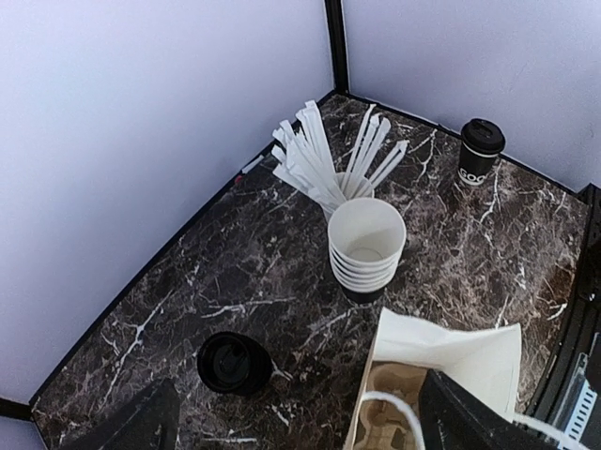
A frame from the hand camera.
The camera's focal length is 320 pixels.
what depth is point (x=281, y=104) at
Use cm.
Approximately 74.3 centimetres.

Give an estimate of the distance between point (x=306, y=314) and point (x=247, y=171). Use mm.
Approximately 374 millimetres.

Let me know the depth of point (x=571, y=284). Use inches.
Approximately 16.8 inches.

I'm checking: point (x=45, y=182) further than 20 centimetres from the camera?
Yes.

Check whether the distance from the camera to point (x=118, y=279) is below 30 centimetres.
No.

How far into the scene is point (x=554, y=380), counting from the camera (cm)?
Approximately 35.2 centimetres.

